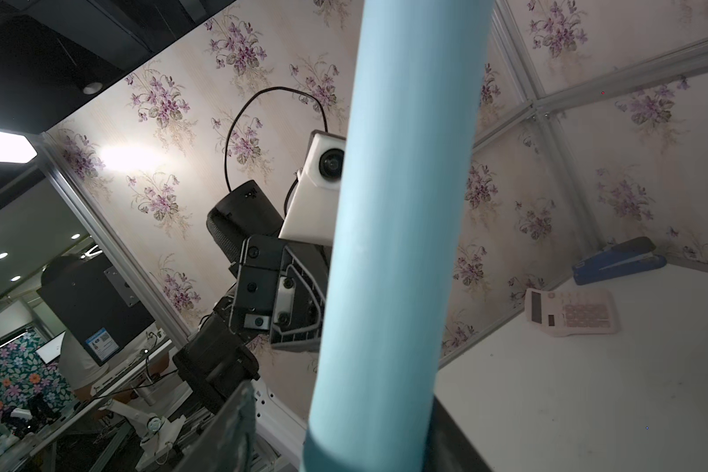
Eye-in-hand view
How much jaw opening does the blue stapler near 615,262 require?
=> Approximately 6.7 centimeters
Need the farther of the pink calculator near 570,312 and the curled paper near 405,194 from the camera.
=> The pink calculator
What's the distance from my viewpoint to the blue stapler near 615,262?
=> Approximately 65.8 centimeters
